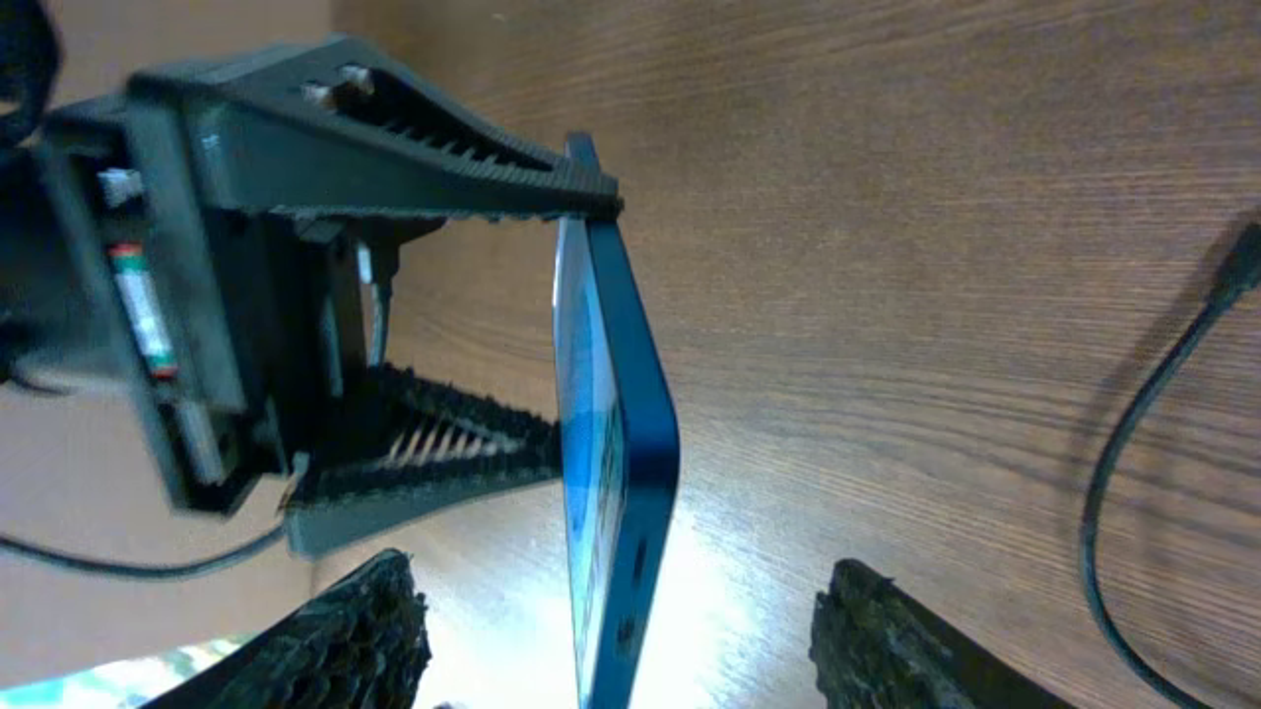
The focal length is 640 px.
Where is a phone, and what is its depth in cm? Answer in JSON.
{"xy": [619, 424], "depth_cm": 8.2}
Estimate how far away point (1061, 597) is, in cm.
22.3
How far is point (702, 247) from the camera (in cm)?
34.5
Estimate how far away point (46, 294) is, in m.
0.134
